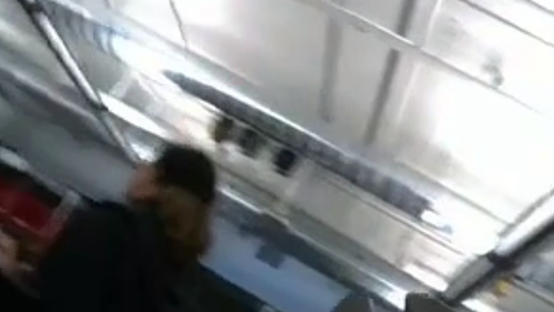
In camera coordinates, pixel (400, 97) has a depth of 127 in.
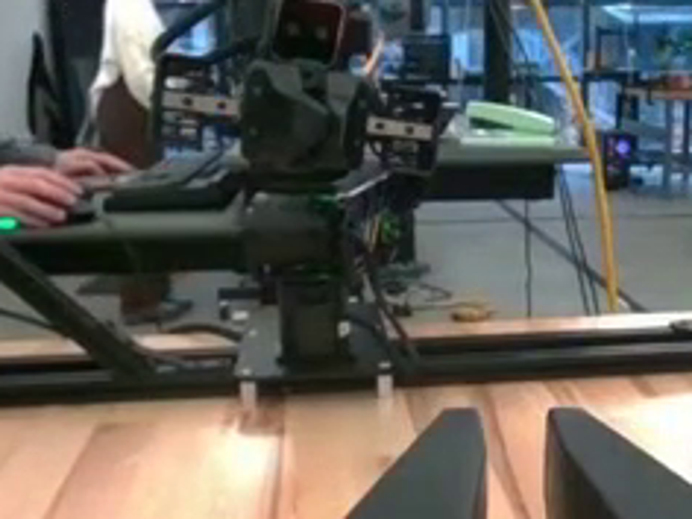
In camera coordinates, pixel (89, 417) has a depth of 29 in.
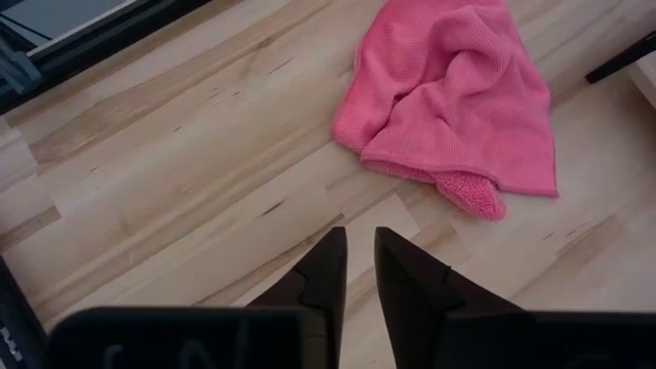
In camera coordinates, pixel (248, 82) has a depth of 12 in.
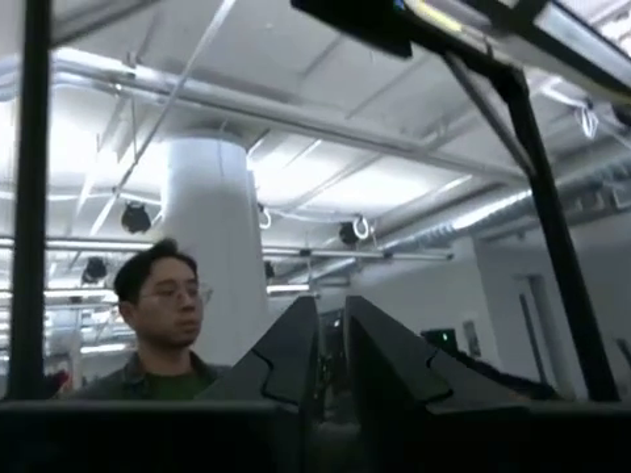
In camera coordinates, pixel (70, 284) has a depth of 193 in.
